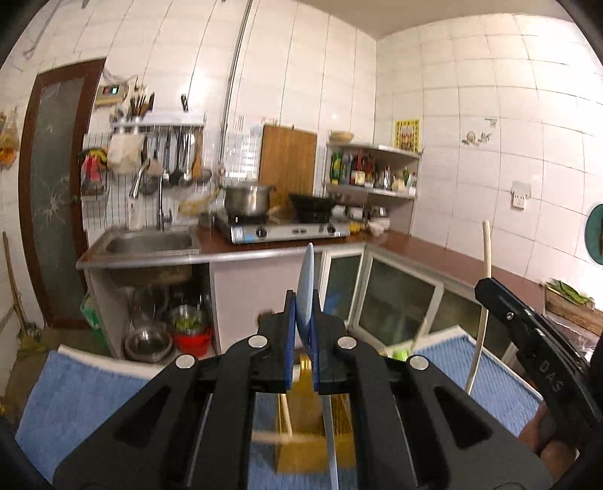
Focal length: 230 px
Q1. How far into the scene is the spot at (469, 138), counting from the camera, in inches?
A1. 47.1 in.

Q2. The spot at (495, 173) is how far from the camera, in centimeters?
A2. 107.7 cm from the camera.

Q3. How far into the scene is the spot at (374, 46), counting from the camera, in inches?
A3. Roughly 66.7 in.

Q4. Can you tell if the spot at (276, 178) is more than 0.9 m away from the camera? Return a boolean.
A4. true

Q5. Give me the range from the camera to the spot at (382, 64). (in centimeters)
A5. 170.7 cm, roughly.

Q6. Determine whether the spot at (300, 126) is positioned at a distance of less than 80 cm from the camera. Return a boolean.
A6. false

